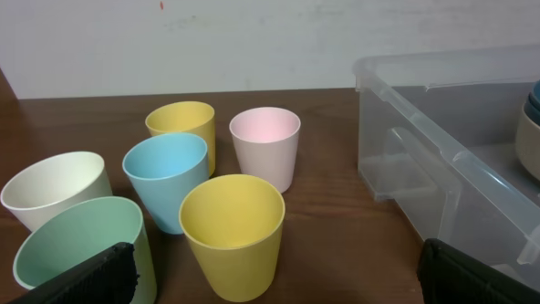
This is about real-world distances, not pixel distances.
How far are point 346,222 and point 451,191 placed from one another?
0.414ft

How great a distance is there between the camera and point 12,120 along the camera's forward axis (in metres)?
0.526

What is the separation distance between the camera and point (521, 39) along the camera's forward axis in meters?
0.534

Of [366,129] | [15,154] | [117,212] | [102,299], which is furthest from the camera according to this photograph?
[15,154]

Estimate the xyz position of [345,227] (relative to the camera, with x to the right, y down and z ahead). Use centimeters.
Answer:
(7.7, 7.7, 30.3)

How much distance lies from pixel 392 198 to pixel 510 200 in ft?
0.589

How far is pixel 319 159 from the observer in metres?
0.400

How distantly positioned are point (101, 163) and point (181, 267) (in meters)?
0.120

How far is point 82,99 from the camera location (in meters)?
0.591

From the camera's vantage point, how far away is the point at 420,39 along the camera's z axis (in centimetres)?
53.5

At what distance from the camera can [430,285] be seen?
81mm

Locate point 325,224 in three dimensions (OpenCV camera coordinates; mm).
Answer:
(57, 75, 308)

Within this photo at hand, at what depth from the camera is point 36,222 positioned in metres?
0.232

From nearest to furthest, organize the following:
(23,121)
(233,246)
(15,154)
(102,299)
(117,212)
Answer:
(102,299)
(117,212)
(233,246)
(15,154)
(23,121)

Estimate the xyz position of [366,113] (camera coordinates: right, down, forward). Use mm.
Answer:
(100, -40, 307)

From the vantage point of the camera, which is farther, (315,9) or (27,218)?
(315,9)

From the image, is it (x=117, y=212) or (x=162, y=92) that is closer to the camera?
(x=117, y=212)

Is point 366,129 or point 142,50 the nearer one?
point 366,129

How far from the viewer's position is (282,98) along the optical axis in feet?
1.851

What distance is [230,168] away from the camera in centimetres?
38.8

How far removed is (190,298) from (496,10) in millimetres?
644

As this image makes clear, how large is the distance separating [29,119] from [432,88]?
64.8 cm

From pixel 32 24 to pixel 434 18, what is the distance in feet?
2.340
